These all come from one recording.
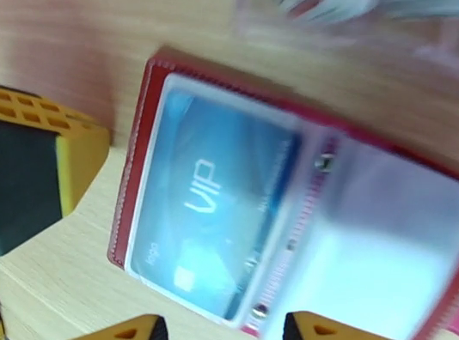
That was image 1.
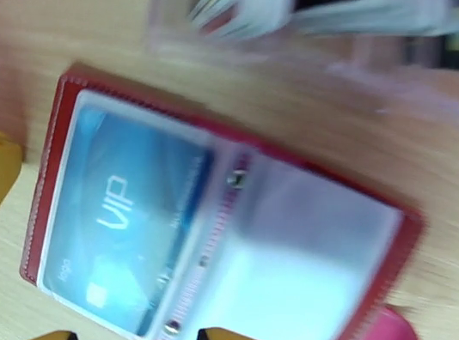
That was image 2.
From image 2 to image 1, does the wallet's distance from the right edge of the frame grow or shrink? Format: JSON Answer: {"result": "shrink"}
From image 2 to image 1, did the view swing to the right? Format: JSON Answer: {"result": "no"}
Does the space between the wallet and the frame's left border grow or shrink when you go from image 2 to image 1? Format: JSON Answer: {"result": "grow"}
